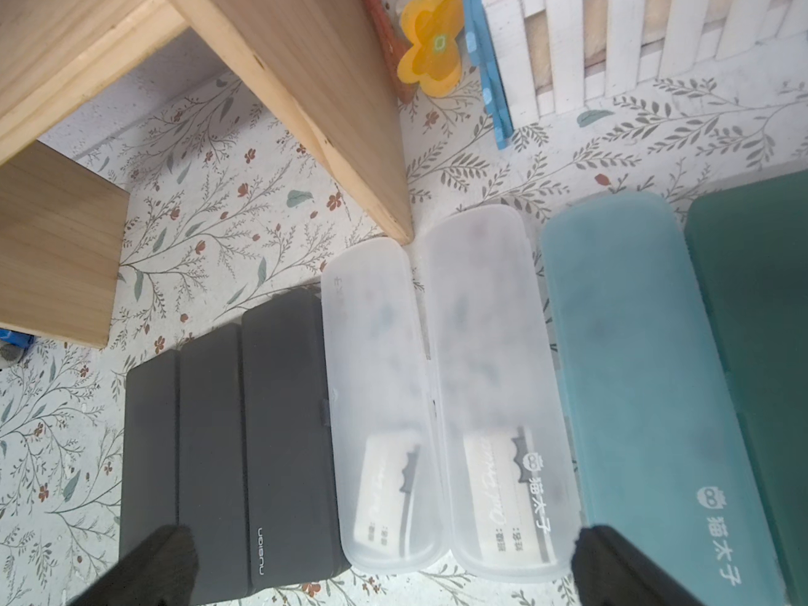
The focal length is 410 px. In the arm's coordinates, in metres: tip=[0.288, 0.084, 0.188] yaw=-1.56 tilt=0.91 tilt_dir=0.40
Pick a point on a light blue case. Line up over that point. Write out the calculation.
Light blue case: pixel (666, 475)
Where the gripper would land: (519, 510)
Gap right in the picture ≈ 0.076 m
Gap up in the picture ≈ 0.017 m
Picture right, in the arm's axes = (cos(yaw), sin(yaw)) = (cos(-1.56), sin(-1.56)) = (0.011, -1.000)
Picture up, in the arm's axes = (-sin(yaw), cos(yaw)) = (1.000, 0.011)
Move = gap right × picture right + gap up × picture up = 0.076 × (0.011, -1.000) + 0.017 × (1.000, 0.011) = (0.018, -0.076) m
Goal = tip + move = (0.288, 0.084) + (0.018, -0.076) = (0.306, 0.008) m
Length of the move = √(0.018² + (-0.076)²) = 0.078 m
Lined up before moving (within 0.02 m)? 0.078 ≥ 0.02, so no
